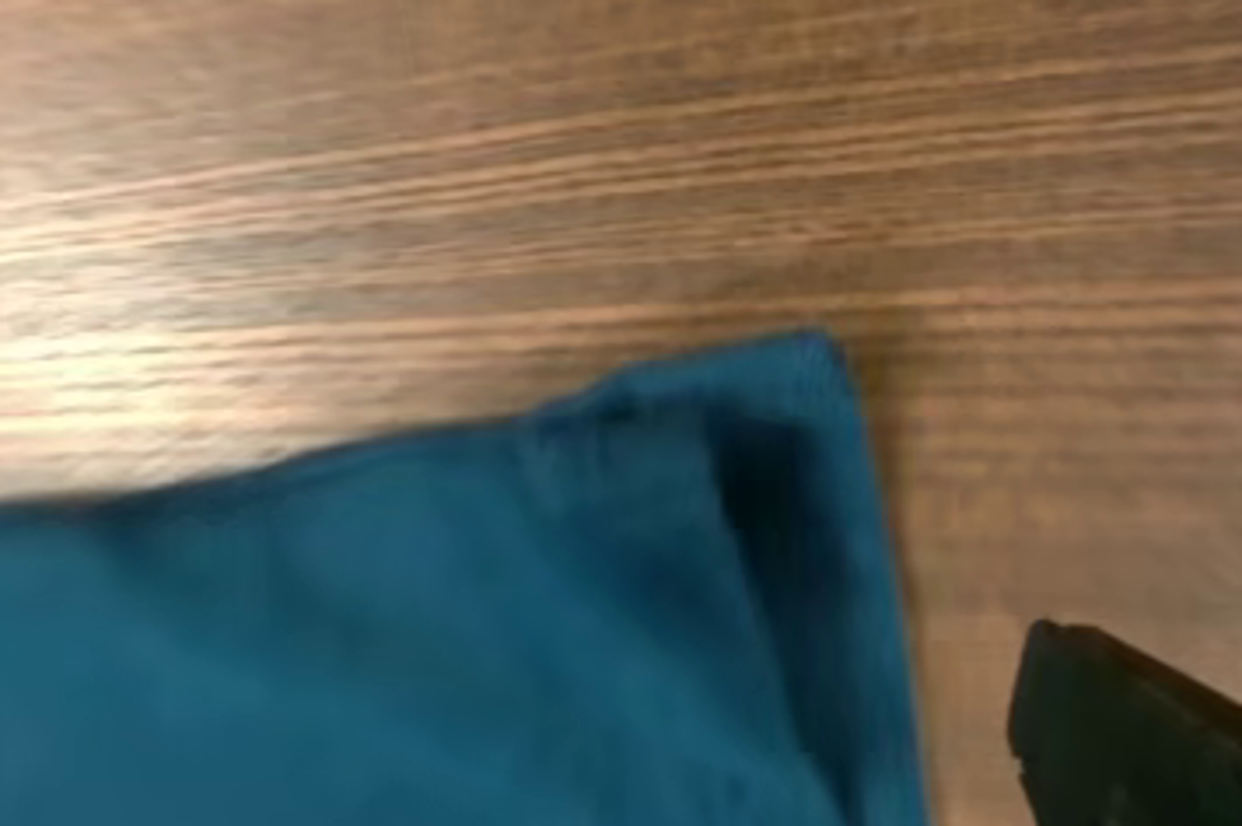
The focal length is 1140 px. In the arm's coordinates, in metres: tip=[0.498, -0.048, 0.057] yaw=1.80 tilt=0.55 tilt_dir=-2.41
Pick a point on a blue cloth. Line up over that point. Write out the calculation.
Blue cloth: pixel (491, 652)
Spot straight below the gripper: (632, 533)
Offset right in the picture ≈ -0.021 m
Offset up in the picture ≈ -0.018 m
Picture right, in the arm's axes = (cos(yaw), sin(yaw)) = (cos(1.80), sin(1.80)) = (-0.227, 0.974)
Picture up, in the arm's axes = (-sin(yaw), cos(yaw)) = (-0.974, -0.227)
Move = offset right × picture right + offset up × picture up = -0.021 × (-0.227, 0.974) + (-0.018) × (-0.974, -0.227) = (0.022, -0.016) m
New position = tip + move = (0.498, -0.048) + (0.022, -0.016) = (0.520, -0.064) m
Distance to move = √(0.022² + (-0.016)²) = 0.027 m
Lined up already (within 0.02 m)? 0.027 ≥ 0.02, so no
